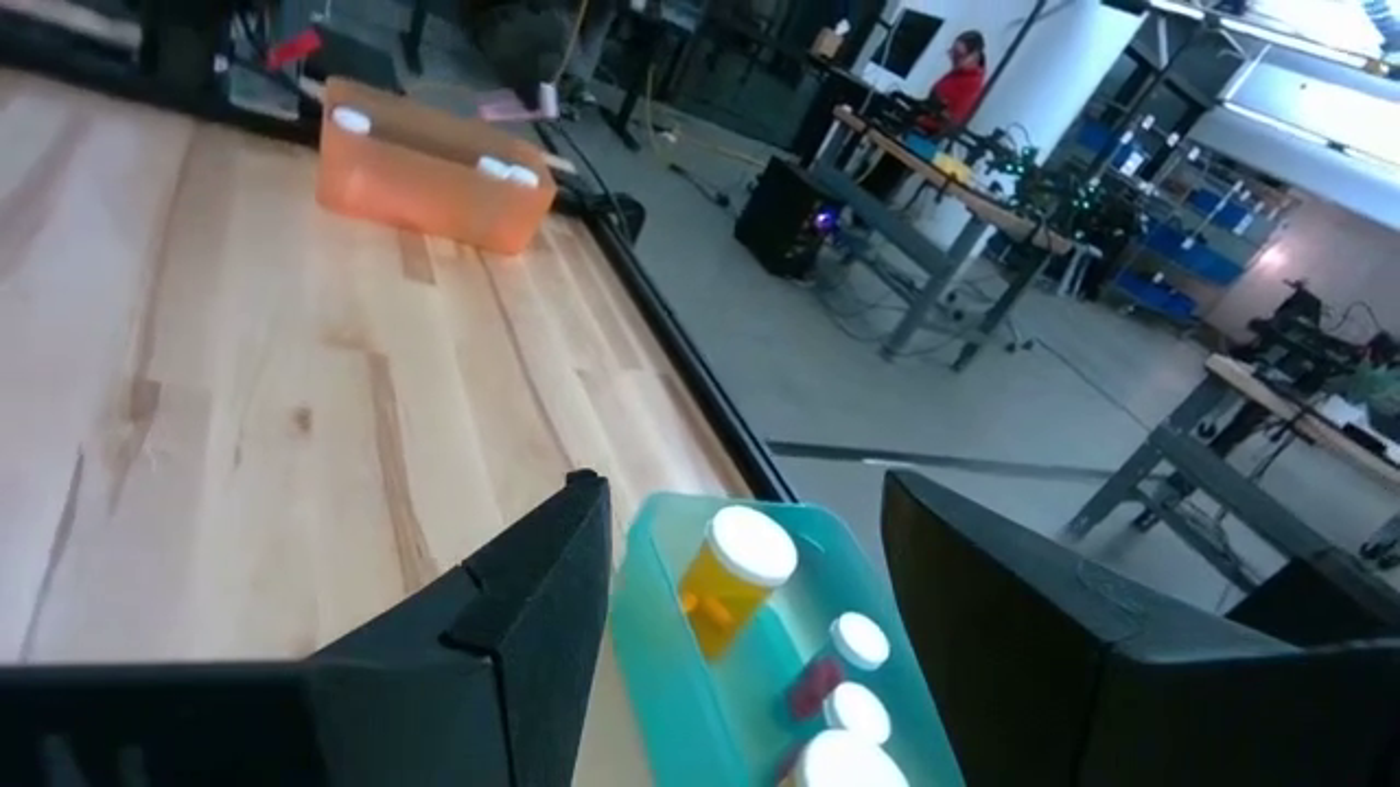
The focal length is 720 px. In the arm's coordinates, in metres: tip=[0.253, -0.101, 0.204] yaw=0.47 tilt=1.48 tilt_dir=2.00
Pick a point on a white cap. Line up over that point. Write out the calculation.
White cap: pixel (751, 543)
Spot straight below the gripper: below the picture
Gap right in the picture ≈ 0.077 m
Gap up in the picture ≈ 0.180 m
Picture right, in the arm's axes = (cos(yaw), sin(yaw)) = (cos(0.47), sin(0.47)) = (0.892, 0.453)
Picture up, in the arm's axes = (-sin(yaw), cos(yaw)) = (-0.453, 0.892)
Move = gap right × picture right + gap up × picture up = 0.077 × (0.892, 0.453) + 0.180 × (-0.453, 0.892) = (-0.013, 0.195) m
Goal = tip + move = (0.253, -0.101) + (-0.013, 0.195) = (0.240, 0.094) m
Distance to move = √((-0.013)² + 0.195²) = 0.195 m
Lined up before moving (within 0.02 m)? 0.195 ≥ 0.02, so no
